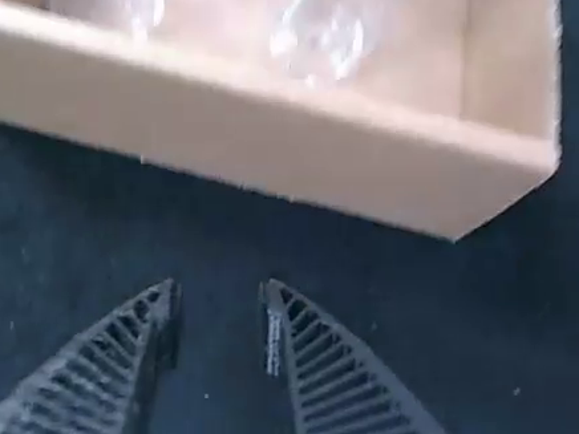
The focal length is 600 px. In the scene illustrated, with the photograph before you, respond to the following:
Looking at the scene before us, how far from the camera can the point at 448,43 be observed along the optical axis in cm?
23.1

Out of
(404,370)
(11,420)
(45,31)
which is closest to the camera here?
(11,420)

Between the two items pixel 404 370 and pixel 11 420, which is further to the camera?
pixel 404 370

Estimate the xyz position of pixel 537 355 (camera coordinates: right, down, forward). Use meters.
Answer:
(0.075, 0.042, 0.192)

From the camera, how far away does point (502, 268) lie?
0.653ft

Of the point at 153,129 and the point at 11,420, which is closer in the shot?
the point at 11,420

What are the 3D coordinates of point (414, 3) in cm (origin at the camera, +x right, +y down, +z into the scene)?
(4.8, -8.2, 23.3)

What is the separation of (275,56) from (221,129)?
0.058 meters

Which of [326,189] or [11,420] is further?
[326,189]

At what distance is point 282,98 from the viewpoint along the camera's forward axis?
5.78 inches

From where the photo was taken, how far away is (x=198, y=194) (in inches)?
7.40

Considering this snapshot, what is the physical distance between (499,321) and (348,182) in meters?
0.064

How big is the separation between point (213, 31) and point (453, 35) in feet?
0.302

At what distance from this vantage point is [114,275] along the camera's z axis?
17.3 centimetres

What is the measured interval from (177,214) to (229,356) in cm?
4.6

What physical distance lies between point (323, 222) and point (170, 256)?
0.163ft

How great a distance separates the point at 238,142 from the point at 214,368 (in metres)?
0.065

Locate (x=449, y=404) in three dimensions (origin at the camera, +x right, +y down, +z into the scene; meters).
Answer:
(0.046, 0.054, 0.182)

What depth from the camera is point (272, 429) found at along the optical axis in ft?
0.561

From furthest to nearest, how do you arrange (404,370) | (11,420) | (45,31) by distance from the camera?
(404,370) > (45,31) > (11,420)

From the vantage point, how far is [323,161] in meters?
0.173

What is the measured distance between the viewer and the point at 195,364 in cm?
17.2

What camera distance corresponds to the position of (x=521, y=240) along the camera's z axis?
0.204 meters
